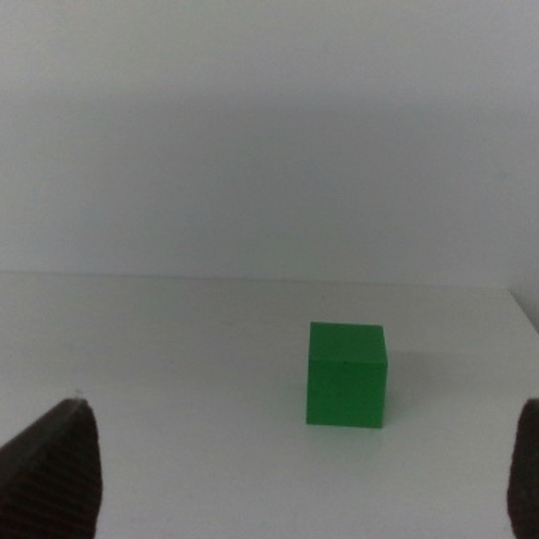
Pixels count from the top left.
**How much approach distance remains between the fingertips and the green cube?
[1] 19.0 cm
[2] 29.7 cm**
2

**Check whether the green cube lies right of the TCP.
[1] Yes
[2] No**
1

